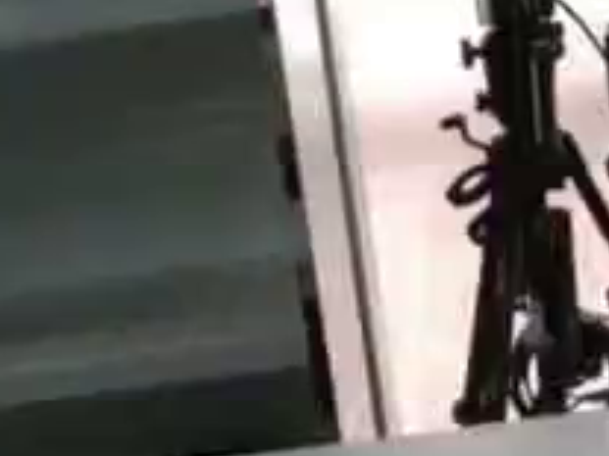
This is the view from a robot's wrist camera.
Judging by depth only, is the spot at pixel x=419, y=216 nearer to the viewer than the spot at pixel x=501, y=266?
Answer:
No.
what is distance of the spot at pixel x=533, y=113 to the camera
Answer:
Approx. 0.976 meters.
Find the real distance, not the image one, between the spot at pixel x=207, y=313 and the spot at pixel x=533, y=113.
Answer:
Approx. 0.440 meters.
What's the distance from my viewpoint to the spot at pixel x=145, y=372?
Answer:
Approx. 1.031 meters.
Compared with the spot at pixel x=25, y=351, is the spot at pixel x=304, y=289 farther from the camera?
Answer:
No.
